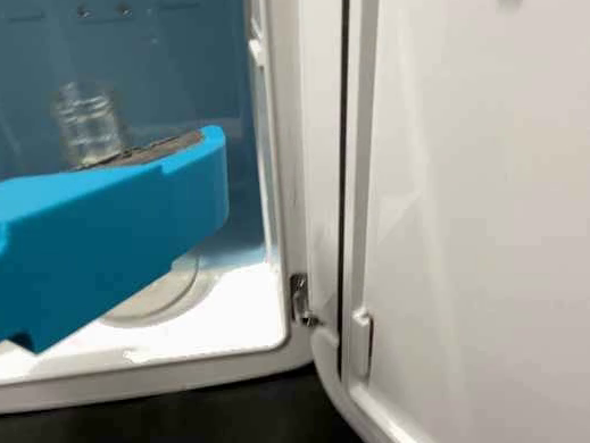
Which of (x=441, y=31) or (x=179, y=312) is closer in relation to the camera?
(x=441, y=31)

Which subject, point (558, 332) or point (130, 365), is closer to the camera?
point (558, 332)

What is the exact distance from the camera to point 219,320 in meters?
0.31

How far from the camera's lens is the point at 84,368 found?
28.7 centimetres

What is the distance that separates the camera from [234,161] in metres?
0.44

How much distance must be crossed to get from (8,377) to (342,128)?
9.59 inches

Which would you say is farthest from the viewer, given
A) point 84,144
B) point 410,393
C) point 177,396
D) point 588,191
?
point 177,396

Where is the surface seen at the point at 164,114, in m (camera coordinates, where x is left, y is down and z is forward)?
(0.108, -0.089, 0.410)

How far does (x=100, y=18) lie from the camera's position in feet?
1.20

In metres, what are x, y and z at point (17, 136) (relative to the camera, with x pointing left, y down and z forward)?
(0.221, -0.067, 0.390)

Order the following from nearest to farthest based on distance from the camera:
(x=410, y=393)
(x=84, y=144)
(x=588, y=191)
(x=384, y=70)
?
(x=588, y=191) → (x=384, y=70) → (x=410, y=393) → (x=84, y=144)

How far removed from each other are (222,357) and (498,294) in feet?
0.59

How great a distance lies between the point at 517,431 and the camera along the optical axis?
16.9 centimetres

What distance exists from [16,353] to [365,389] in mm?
215

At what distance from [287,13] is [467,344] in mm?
144

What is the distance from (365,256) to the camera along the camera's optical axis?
214 mm

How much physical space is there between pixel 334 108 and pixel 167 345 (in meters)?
0.18

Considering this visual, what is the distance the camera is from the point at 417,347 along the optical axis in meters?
0.20

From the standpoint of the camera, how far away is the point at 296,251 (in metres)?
0.26

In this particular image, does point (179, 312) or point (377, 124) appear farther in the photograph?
point (179, 312)

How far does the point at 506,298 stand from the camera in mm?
157

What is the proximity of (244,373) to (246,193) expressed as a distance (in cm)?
18.8

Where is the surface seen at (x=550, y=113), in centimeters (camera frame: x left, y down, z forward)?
(-6.4, -2.7, 12.9)
